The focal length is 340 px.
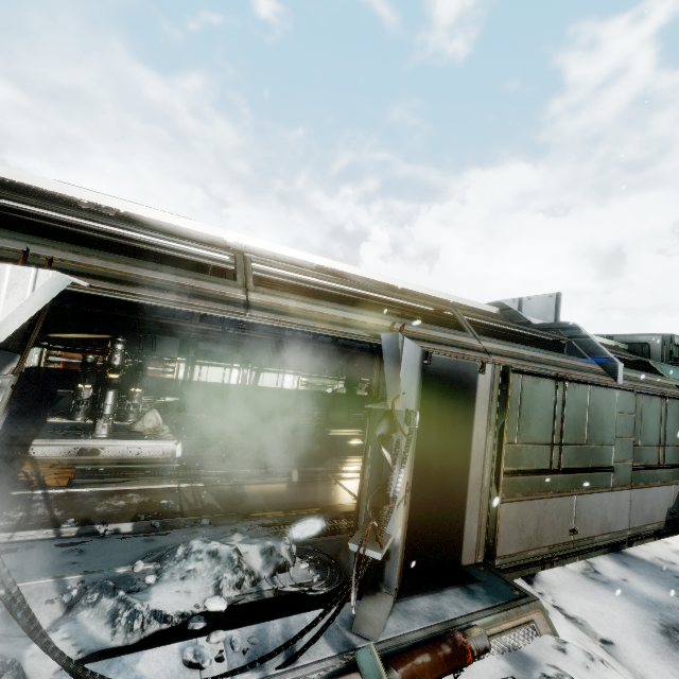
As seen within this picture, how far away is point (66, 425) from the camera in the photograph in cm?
875

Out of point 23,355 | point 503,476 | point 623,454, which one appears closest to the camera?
point 23,355

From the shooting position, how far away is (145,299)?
294 centimetres

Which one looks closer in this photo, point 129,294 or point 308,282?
point 129,294

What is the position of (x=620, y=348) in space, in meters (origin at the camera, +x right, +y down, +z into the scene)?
(9.65, 0.31, 11.67)

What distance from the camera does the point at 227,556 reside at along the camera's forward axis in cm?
361

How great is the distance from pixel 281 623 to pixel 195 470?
5630 millimetres

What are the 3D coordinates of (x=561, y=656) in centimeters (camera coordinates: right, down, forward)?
(222, 317, 339)

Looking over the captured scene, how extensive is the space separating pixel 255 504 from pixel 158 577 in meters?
3.27

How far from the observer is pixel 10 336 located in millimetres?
2545

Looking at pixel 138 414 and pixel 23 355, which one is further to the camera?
pixel 138 414

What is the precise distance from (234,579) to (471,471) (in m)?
3.10

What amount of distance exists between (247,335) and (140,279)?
283 inches

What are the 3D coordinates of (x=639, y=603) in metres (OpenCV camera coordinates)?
(4.01, 3.52, 4.54)

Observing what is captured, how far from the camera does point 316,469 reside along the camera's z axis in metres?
9.18

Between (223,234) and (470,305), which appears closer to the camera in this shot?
(223,234)

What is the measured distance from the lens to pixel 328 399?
1273 cm

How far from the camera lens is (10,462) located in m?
6.94

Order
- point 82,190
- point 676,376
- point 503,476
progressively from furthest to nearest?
point 676,376, point 82,190, point 503,476

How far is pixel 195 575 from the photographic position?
134 inches

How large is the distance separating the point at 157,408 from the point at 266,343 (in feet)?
11.7

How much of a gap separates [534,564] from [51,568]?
6264mm

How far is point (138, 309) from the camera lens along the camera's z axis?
870cm
